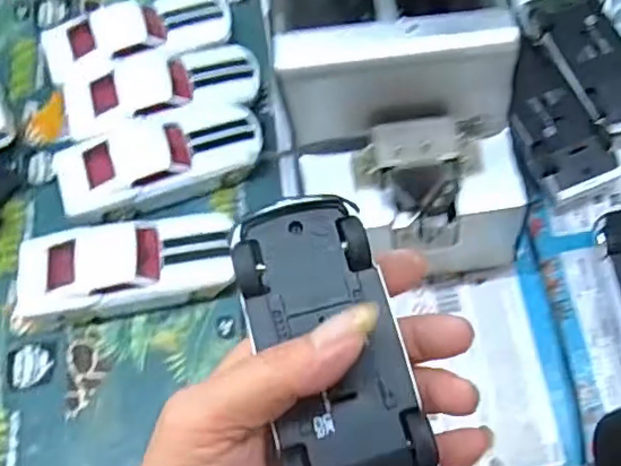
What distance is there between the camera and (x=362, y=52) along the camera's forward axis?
13.25 inches

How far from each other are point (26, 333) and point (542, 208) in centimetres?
33.8

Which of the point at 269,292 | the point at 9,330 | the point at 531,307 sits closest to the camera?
the point at 269,292

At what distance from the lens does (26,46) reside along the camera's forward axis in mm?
565

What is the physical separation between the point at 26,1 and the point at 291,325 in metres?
0.46

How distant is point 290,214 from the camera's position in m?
0.26

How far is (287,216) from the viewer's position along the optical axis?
0.26 metres

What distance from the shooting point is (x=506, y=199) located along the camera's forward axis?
1.163ft

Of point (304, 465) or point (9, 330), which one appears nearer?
point (304, 465)

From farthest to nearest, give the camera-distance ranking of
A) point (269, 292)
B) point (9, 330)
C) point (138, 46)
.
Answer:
point (138, 46), point (9, 330), point (269, 292)

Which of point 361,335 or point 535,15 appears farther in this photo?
point 535,15

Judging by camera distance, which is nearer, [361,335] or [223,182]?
[361,335]

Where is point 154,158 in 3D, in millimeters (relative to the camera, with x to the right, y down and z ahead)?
(-97, -47, 463)

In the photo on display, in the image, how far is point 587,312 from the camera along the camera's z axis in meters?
0.40

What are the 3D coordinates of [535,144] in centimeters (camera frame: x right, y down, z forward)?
(14.9, -5.9, 42.5)

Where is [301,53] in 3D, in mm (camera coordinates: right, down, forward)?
(-2, -87, 337)

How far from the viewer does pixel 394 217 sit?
0.36 meters

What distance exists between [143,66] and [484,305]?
0.954 ft

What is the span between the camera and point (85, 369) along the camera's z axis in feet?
1.43

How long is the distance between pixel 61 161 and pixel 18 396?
15.1cm

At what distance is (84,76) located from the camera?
505 mm

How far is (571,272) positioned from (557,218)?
0.04 meters

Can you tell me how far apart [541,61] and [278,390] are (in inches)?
13.42
